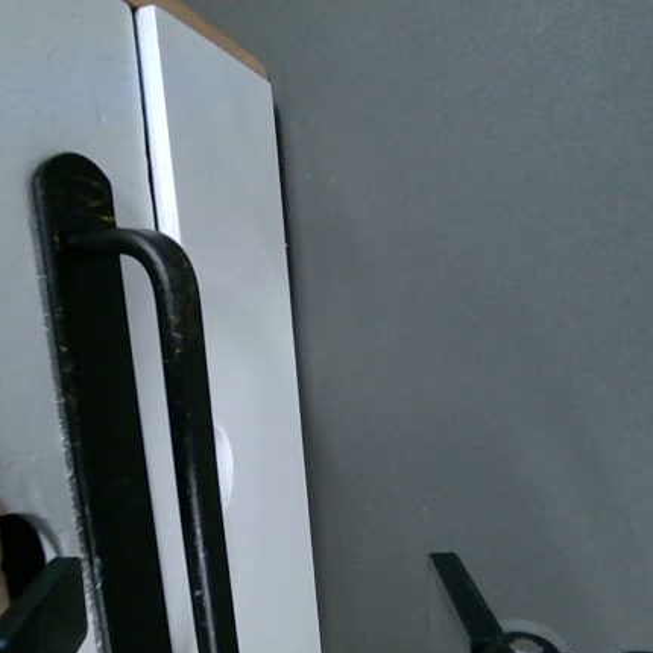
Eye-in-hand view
how much do we shift the wrist sideways to center the fingers on the black handle at x=72, y=189
Use cm.

5.0cm left.

What's the depth to the black handle at x=72, y=189, in cm?

15.9cm.

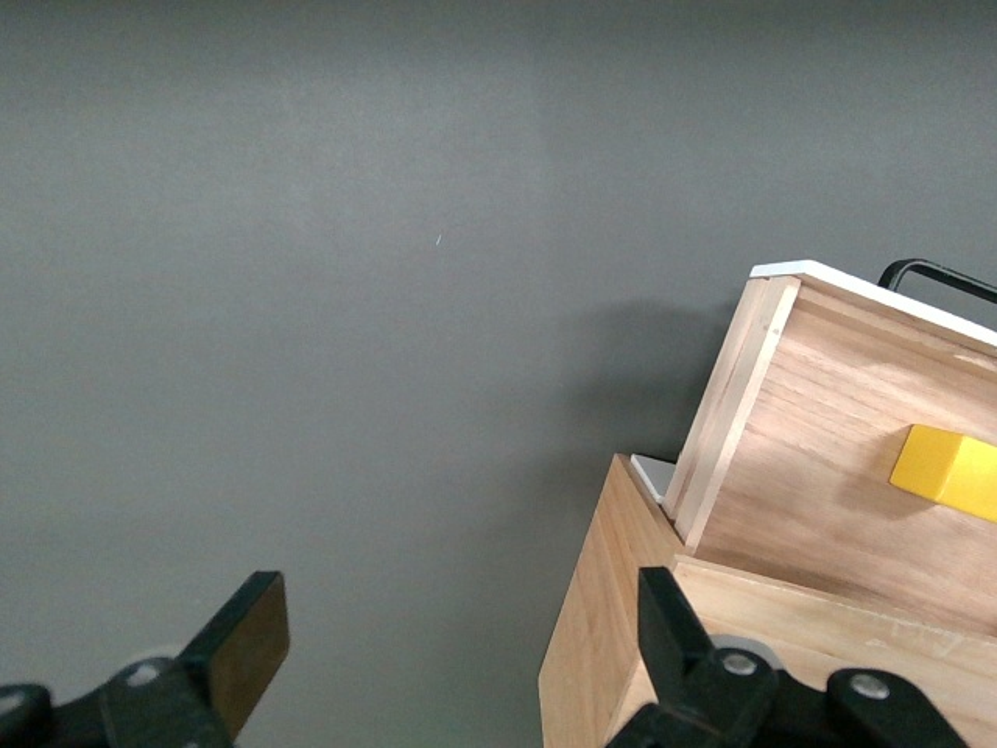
how much do we shift the wrist sideways to center the fingers on the small yellow block
Use cm.

30.9cm right.

What's the depth to the black handle, in cm?

40.4cm.

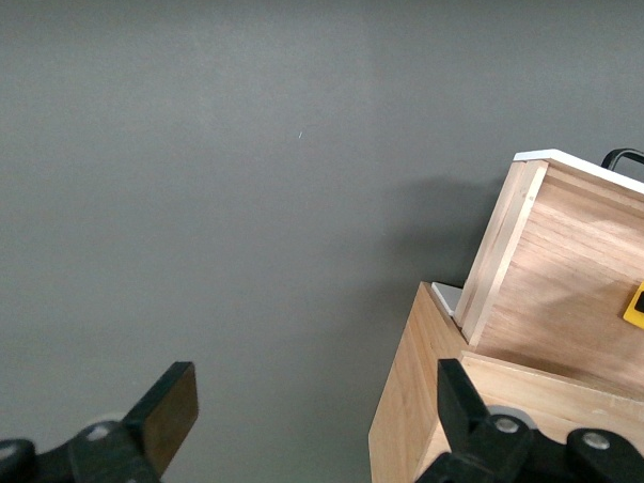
how much do we shift the wrist sideways to center the fingers on the black handle
Use cm.

29.3cm right.

What's the depth to the black handle, in cm?

40.3cm.

